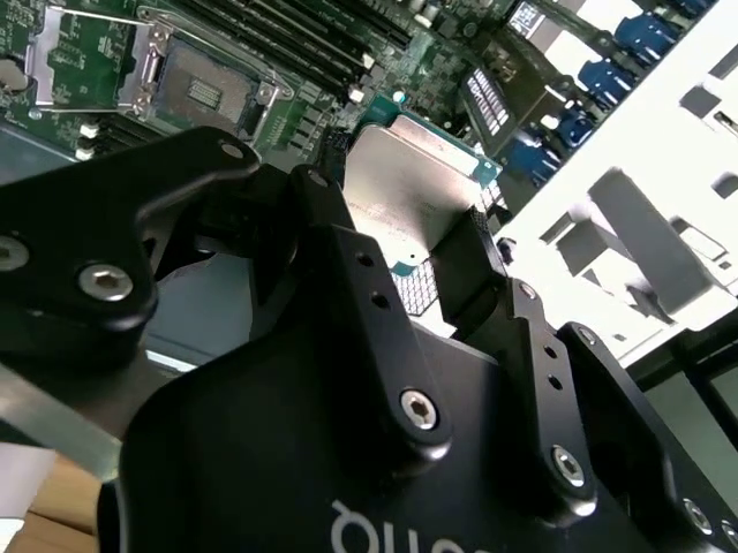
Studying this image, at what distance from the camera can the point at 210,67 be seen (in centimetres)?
29.3

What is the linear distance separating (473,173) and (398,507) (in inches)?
4.25

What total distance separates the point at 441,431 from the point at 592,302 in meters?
0.448

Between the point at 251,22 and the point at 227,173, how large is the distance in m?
0.225

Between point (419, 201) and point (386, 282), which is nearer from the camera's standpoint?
point (386, 282)

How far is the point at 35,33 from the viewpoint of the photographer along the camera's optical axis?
232 mm

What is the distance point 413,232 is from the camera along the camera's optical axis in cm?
15.7

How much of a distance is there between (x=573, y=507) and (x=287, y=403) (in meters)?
0.046

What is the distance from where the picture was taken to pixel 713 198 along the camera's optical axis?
14.57 inches

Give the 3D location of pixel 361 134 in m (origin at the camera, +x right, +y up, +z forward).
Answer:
(-0.001, 0.041, 0.135)

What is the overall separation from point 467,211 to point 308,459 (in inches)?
4.26

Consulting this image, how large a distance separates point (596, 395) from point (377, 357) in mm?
71

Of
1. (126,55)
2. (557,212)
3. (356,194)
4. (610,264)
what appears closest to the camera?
(356,194)

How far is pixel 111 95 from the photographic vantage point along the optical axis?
30.6cm

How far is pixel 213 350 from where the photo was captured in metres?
0.277

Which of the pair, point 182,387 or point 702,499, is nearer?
point 182,387

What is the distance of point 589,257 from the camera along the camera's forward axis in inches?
14.59

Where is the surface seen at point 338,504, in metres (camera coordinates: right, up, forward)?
(-0.004, -0.030, 0.060)

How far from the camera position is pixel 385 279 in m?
0.089

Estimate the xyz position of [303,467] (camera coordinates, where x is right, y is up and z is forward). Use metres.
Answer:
(-0.008, -0.026, 0.061)

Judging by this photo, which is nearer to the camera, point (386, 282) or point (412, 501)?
point (412, 501)

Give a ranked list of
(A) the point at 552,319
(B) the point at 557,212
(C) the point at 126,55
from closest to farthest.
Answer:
(B) the point at 557,212 < (C) the point at 126,55 < (A) the point at 552,319

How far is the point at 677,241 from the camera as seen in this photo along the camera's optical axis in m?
0.287
